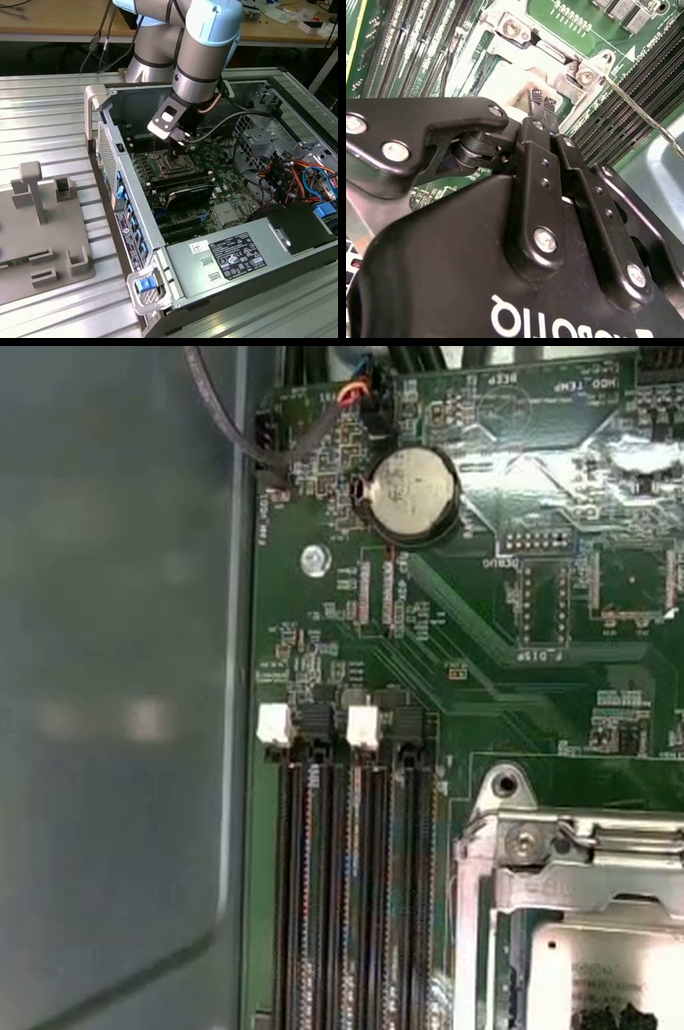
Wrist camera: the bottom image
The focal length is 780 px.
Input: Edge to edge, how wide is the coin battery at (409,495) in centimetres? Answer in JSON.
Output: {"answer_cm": 2.1}
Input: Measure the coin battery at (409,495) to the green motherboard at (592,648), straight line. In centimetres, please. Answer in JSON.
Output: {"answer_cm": 5.2}
